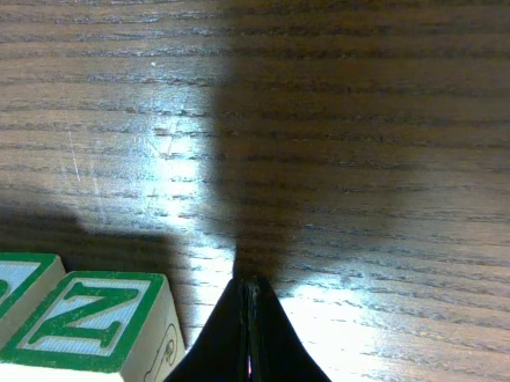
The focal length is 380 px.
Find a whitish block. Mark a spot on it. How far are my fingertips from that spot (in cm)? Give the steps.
Where the fingertips would meet: at (243, 310), depth ≈ 9.5 cm
Whitish block: at (100, 335), depth ≈ 7.9 cm
Ahead = object depth - fingertip depth = 7.9 - 9.5 = -1.6 cm
Right of the fingertips ≈ -3.0 cm
Down from the fingertips ≈ 0.0 cm
Total distance = sqrt(ahead^2 + right^2 + down^2) = sqrt((-1.6)^2 + (-3.0)^2 + 0.0^2) = 3.4 cm
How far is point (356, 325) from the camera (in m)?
0.094
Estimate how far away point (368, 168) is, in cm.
7.6
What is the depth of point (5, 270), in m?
0.095
